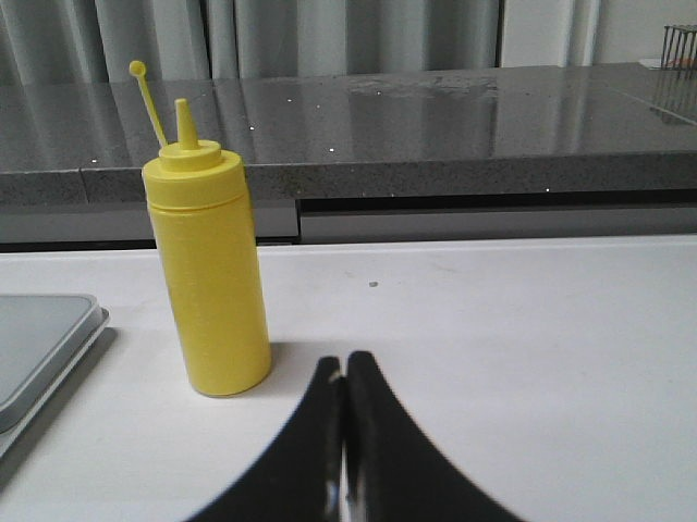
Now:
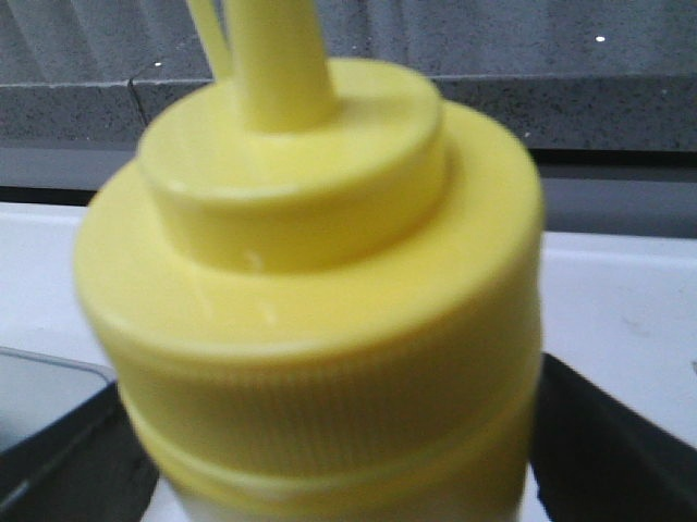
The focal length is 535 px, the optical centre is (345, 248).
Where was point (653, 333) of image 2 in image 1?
[356, 276]
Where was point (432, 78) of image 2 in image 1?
[251, 165]
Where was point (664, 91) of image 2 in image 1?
[352, 170]
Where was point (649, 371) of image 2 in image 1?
[351, 287]
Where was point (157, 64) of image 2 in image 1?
[94, 161]
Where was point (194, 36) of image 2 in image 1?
[115, 146]
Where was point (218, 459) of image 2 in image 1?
[177, 206]
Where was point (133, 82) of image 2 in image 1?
[81, 169]
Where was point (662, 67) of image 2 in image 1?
[351, 160]
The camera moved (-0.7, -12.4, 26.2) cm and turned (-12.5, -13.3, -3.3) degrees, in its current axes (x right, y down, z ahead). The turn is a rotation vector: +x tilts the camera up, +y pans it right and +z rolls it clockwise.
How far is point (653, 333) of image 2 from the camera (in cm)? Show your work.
Same point in image 1: (356, 276)
Lens distortion: small
With the camera's turn undone = (356, 276) rotated by (12.5, 13.3, 3.3) degrees = (486, 161)
Parallax in y = 161 - 333 = -172 px
Pixels from centre = 161 - 248 = -87 px
Depth = (focal length * move down - pixels from centre * move ahead) / parallax = (535 * (-12.4) - (-87) * 26.2) / (-172) = (-6634 - (-2279.4)) / (-172) = -4354.6 / (-172) = 25.3 cm
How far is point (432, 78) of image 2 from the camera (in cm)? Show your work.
Same point in image 1: (251, 165)
Lens distortion: small
With the camera's turn undone = (251, 165) rotated by (12.5, 13.3, 3.3) degrees = (383, 39)
Parallax in x = 383 - 432 = -49 px
Pixels from centre = 383 - 345 = 38 px
Depth = (focal length * move right - pixels from centre * move ahead) / parallax = (535 * (-0.7) - 38 * 26.2) / (-49) = (-374.5 - 995.6) / (-49) = -1370.1 / (-49) = 28.0 cm
